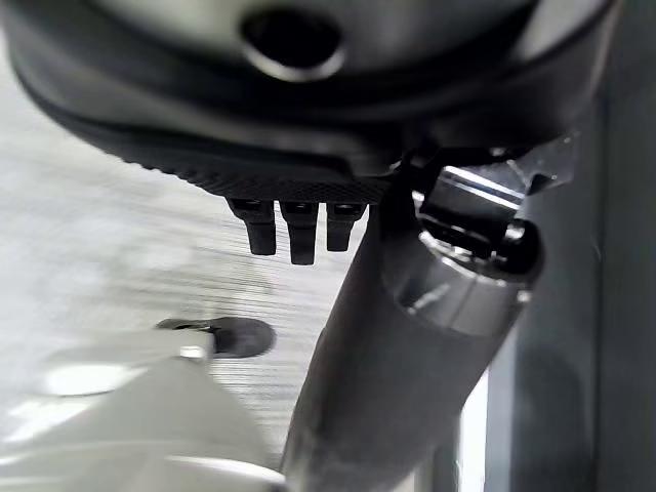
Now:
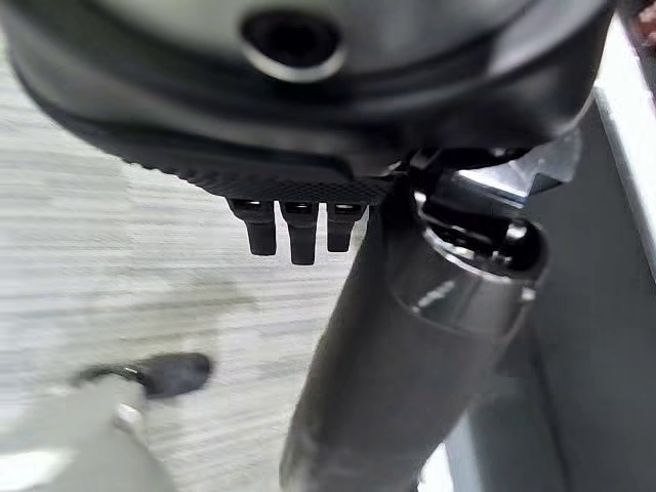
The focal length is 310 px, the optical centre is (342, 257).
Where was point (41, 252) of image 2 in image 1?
hidden
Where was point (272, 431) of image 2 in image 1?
hidden
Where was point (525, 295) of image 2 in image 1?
on the gripper
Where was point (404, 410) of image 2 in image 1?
on the gripper
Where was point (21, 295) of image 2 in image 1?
hidden
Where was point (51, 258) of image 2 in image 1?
hidden
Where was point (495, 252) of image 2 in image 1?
on the gripper
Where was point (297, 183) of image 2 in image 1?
on the gripper
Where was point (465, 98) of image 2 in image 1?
on the gripper
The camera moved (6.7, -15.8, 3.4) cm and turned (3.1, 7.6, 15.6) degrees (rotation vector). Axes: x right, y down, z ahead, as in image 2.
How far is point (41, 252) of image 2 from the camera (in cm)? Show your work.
In image 1: hidden, so can't triangulate
Depth by eye ≈ 49.3 cm
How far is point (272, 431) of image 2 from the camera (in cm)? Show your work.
In image 1: hidden, so can't triangulate
Depth by eye ≈ 60.2 cm
